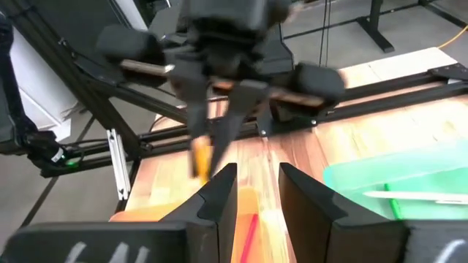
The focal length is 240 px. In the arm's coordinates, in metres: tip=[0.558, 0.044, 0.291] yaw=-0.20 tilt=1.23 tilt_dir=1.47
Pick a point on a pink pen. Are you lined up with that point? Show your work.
Pink pen: at (251, 233)
Spot straight below the gripper: below the image
Gap right in the image ≈ -0.066 m
Gap up in the image ≈ 0.114 m
Image right, in the arm's axes = (cos(yaw), sin(yaw)) = (cos(-0.20), sin(-0.20)) = (0.980, -0.199)
Image up, in the arm's axes = (-sin(yaw), cos(yaw)) = (0.199, 0.980)
Move = gap right × image right + gap up × image up = -0.066 × (0.980, -0.199) + 0.114 × (0.199, 0.980) = (-0.042, 0.125) m
Target = tip + move = (0.558, 0.044) + (-0.042, 0.125) = (0.516, 0.169) m
Length of the move = √((-0.042)² + 0.125²) = 0.132 m
Lined up (within 0.02 m)? 0.132 ≥ 0.02, so no
